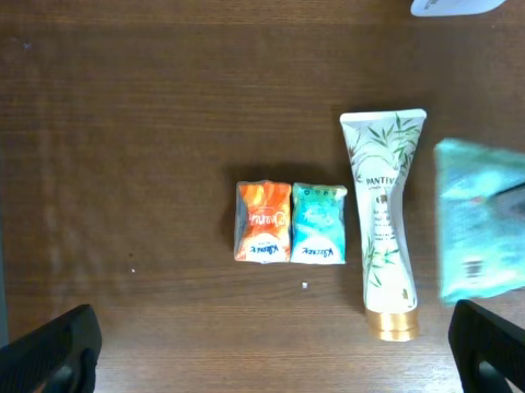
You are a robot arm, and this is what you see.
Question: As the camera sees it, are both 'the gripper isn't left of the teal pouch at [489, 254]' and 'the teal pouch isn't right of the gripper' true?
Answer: no

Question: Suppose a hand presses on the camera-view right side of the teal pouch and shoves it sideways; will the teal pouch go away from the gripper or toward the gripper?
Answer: toward the gripper

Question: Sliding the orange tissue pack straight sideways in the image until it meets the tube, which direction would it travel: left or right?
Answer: right

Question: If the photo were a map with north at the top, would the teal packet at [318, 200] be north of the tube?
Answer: no

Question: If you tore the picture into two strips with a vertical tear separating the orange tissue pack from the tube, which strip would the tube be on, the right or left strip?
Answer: right

